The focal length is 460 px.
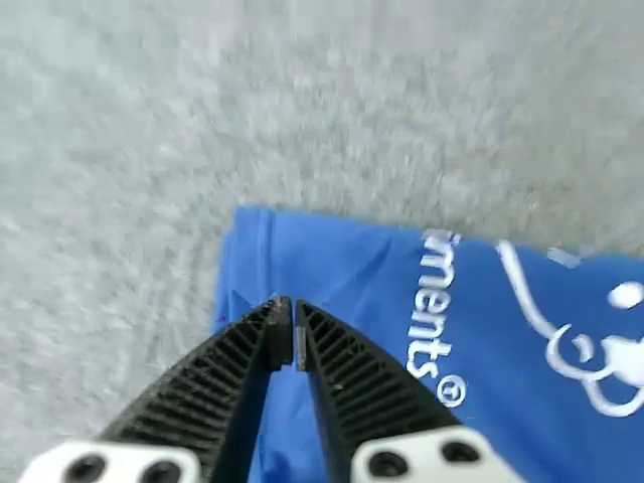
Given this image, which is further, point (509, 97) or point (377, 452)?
point (509, 97)

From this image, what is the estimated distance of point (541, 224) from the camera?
20.5cm

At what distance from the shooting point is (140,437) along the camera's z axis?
0.081 metres

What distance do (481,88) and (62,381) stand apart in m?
0.232

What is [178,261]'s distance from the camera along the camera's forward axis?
20.9cm

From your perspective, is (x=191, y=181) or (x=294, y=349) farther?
(x=191, y=181)

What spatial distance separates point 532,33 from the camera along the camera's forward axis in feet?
0.691

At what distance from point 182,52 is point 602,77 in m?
0.192

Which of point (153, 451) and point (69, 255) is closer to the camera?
point (153, 451)

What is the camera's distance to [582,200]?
0.204 m

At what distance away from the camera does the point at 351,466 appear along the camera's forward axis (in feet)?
0.244

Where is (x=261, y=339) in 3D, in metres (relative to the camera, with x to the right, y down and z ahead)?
(-0.012, 0.025, 0.112)

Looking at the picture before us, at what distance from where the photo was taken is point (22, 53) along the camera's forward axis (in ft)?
0.707

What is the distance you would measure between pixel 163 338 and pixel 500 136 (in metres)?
0.178

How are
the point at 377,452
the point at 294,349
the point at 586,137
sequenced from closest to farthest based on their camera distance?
the point at 377,452 < the point at 294,349 < the point at 586,137

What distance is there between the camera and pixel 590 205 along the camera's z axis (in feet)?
0.669

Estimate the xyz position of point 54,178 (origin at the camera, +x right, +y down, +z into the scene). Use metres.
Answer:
(-0.118, -0.026, 0.213)

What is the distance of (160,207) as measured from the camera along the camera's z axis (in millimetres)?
211

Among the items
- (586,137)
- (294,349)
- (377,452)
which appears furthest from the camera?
(586,137)

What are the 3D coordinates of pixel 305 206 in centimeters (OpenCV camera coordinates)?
(-0.2, -1.3, 21.0)

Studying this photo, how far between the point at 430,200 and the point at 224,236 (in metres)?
0.095

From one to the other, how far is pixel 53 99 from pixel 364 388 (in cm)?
20.2

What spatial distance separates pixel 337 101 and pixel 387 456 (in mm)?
169
